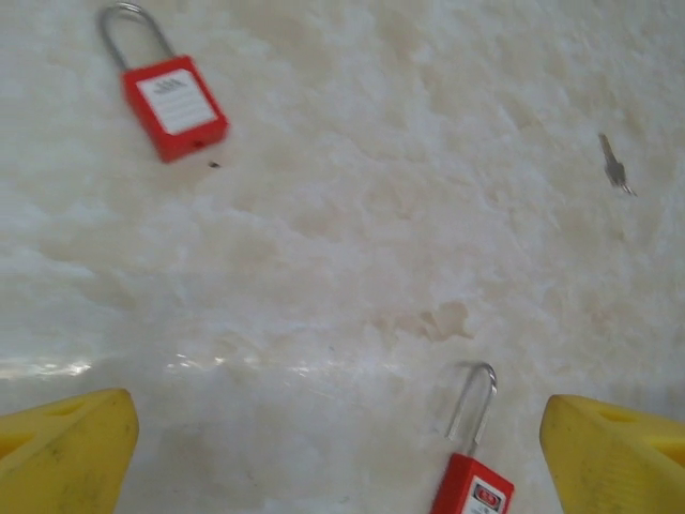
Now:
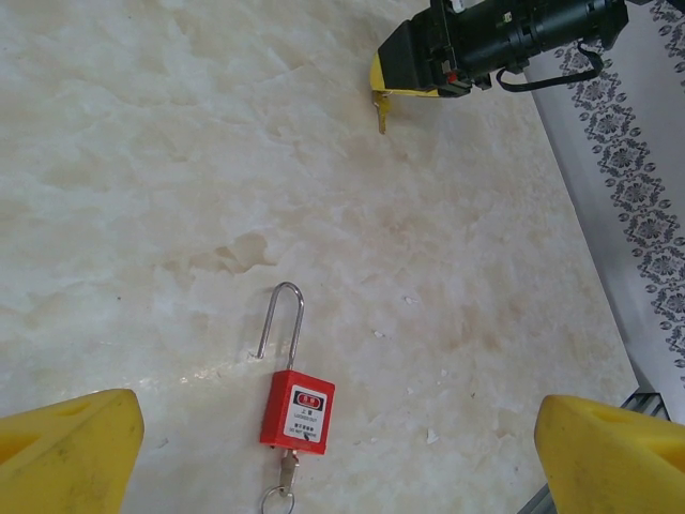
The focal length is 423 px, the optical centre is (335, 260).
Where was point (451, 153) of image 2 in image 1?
[674, 236]
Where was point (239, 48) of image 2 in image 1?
[473, 105]
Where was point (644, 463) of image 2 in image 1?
on the gripper
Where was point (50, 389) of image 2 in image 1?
[266, 424]
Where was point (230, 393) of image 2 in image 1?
[409, 464]
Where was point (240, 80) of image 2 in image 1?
[469, 139]
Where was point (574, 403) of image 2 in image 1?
on the gripper
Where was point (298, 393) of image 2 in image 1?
[477, 486]
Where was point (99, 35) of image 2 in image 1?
[355, 89]
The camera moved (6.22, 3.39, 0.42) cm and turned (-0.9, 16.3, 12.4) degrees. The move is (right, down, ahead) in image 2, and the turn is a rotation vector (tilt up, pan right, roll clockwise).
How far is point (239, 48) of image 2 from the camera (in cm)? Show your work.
Match in image 1: (473, 105)
Lens distortion: small
Corrected for the turn = (473, 105) rotated by (0.9, -16.3, -12.4) degrees = (314, 91)
Disparity in x = 314 - 239 = 75 px
Pixels from centre = 314 - 335 = -21 px
Depth = (focal length · move right - pixels from centre · move ahead) / disparity = (423 · 6.22 - (-21) · 0.42) / 75 = (2631.06 - (-8.82)) / 75 = 2639.88 / 75 = 35.2 cm
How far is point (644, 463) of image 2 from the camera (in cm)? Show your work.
Match in image 1: it moves with the camera, so can't triangulate
Depth ≈ 6.4 cm
